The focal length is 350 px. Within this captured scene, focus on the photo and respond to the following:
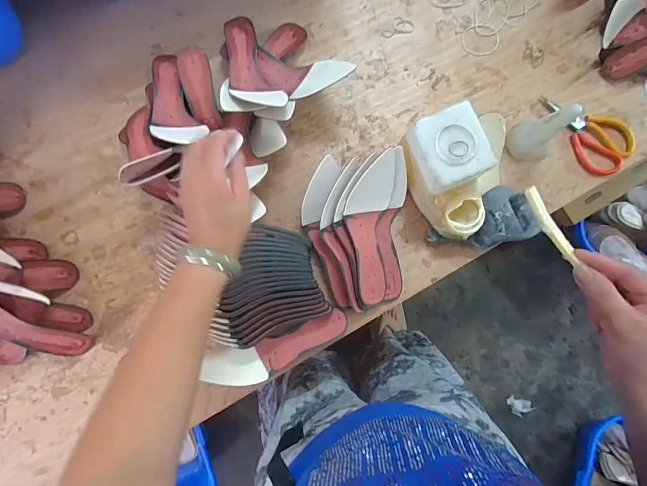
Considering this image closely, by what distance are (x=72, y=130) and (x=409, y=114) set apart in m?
0.625

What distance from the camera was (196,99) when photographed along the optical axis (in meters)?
0.608

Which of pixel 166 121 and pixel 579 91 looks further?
pixel 579 91

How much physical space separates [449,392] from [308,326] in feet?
0.976

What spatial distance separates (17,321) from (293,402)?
498mm

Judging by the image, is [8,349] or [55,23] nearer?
[8,349]

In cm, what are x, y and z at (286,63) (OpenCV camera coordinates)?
(-7.1, -34.0, 66.9)

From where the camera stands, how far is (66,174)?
64.4 centimetres

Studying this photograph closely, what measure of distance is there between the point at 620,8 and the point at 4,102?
42.81 inches

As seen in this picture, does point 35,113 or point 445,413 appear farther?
point 35,113

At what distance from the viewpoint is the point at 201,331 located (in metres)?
0.359

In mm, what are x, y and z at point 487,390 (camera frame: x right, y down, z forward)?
(632, 568, 1361)

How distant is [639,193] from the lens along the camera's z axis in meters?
1.268

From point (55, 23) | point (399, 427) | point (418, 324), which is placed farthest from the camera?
point (418, 324)

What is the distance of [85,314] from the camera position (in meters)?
0.621

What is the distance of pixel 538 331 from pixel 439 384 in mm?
892

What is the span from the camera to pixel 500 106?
684 millimetres

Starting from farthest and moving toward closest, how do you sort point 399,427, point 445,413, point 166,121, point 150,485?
1. point 166,121
2. point 445,413
3. point 399,427
4. point 150,485

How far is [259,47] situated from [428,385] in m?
0.714

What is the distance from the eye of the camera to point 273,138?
58.1cm

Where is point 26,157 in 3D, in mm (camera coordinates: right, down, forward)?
(-542, -156, 646)

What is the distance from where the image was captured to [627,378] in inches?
12.38

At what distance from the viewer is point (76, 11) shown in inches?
26.37
